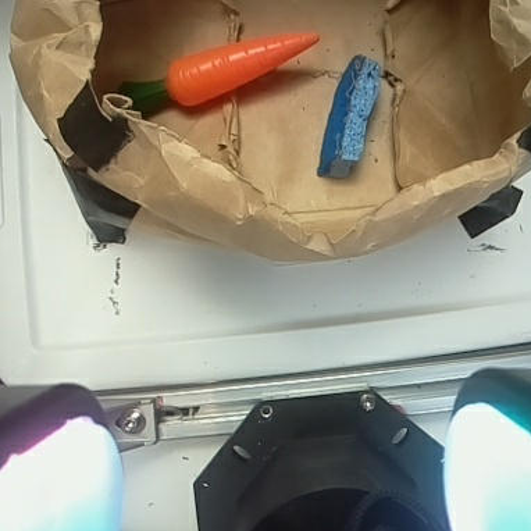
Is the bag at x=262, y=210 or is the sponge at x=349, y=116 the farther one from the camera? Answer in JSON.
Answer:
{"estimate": "sponge"}
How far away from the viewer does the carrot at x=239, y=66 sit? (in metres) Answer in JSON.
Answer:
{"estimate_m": 0.278}
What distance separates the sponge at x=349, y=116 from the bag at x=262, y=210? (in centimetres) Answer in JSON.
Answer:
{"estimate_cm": 13.8}
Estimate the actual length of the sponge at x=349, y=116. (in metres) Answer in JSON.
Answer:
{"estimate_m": 0.077}
